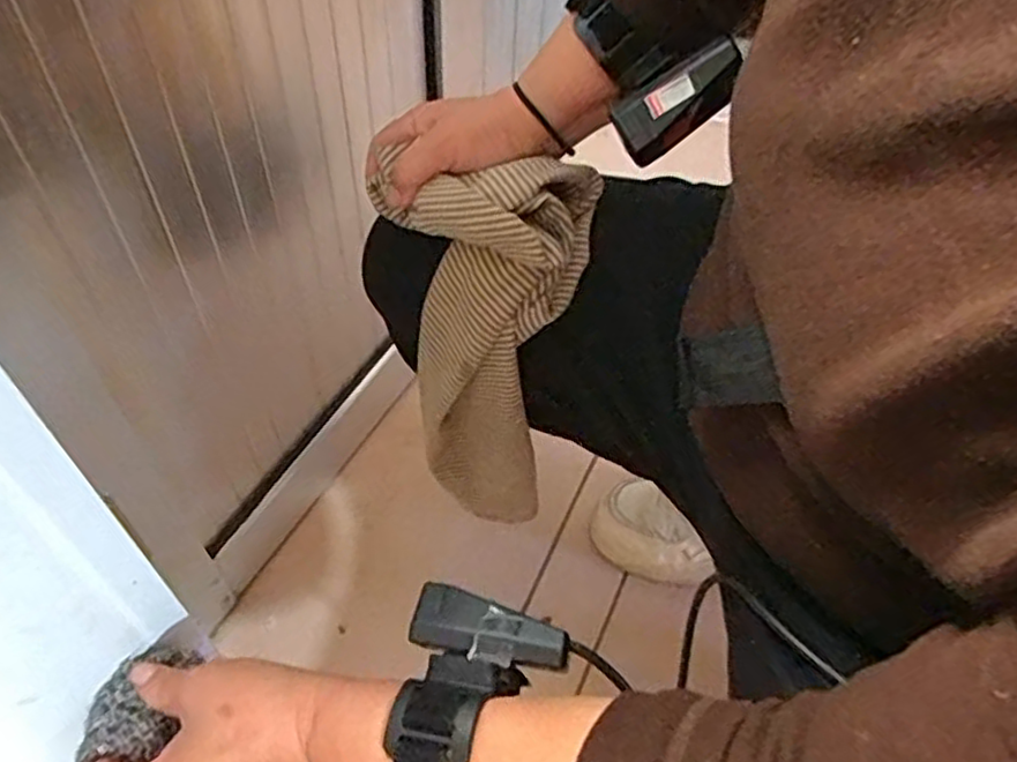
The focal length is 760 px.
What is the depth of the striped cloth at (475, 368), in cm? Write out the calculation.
Edge pixels: (547, 156), (475, 516)
True span: about 25.1 cm
Span in the image = sqrt((547 - 475)^2 + (516 - 156)^2) = 367 px
Distance from the camera = focal length * true span / span in the image = 760 * 25.1 / 367 = 52.0 cm
